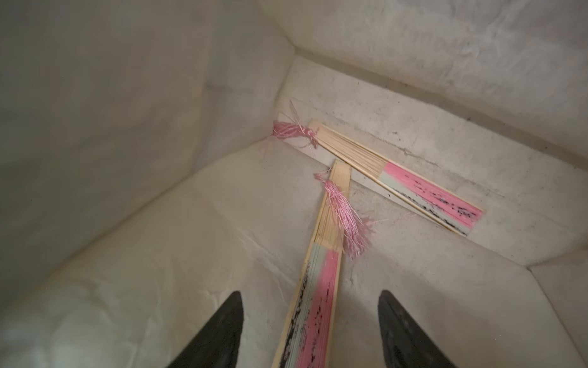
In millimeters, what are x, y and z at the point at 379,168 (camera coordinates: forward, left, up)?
(247, -101, 17)

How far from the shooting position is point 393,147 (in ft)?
0.777

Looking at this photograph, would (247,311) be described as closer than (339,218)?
Yes

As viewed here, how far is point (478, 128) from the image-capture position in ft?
0.620

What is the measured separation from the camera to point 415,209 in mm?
235

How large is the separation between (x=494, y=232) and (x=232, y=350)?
0.869 feet

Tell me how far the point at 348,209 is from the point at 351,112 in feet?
0.351

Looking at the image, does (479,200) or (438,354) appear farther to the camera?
(479,200)

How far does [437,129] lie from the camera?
0.207 meters

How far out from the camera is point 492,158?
19.2 centimetres

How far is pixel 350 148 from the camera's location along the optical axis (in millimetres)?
257

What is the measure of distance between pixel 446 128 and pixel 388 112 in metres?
0.057

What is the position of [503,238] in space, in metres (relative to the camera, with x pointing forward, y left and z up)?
(0.210, -0.217, -0.053)

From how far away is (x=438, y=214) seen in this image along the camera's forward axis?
22.7cm

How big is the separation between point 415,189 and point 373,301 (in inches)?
4.78

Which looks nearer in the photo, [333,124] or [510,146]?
[510,146]

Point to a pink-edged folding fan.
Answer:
[317, 292]

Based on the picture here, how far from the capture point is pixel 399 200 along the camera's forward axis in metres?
0.240
